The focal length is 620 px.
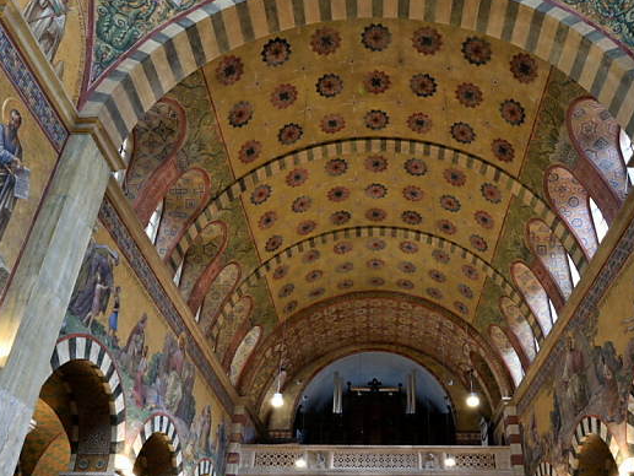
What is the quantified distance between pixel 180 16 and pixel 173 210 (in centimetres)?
413

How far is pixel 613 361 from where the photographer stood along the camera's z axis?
386 inches

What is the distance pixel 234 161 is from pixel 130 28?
4.12 metres

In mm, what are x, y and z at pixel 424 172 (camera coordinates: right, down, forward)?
(2525, -1481, 14333)

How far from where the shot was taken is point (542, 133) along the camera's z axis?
11.5 metres

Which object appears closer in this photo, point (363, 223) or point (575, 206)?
point (575, 206)

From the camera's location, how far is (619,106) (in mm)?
8381

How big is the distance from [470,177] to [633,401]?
628 cm

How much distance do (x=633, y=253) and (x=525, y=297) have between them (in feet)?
17.4

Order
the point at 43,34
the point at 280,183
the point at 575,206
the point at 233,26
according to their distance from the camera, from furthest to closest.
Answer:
the point at 280,183 → the point at 575,206 → the point at 233,26 → the point at 43,34

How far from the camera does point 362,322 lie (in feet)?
68.9

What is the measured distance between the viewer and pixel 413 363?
2203cm

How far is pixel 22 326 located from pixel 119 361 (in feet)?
12.0

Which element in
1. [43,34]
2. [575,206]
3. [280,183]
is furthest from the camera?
[280,183]

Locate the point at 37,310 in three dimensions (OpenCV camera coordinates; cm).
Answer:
(-292, 80, 676)

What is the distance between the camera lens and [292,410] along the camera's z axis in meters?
20.9

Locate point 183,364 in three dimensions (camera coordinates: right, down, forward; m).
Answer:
(-2.80, 2.72, 13.16)

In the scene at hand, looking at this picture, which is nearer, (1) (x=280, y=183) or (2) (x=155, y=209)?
(2) (x=155, y=209)

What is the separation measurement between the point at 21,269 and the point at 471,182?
960cm

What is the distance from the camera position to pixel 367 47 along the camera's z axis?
11945 mm

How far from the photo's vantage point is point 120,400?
392 inches

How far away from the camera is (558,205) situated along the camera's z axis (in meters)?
12.0

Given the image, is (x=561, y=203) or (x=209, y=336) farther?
(x=209, y=336)
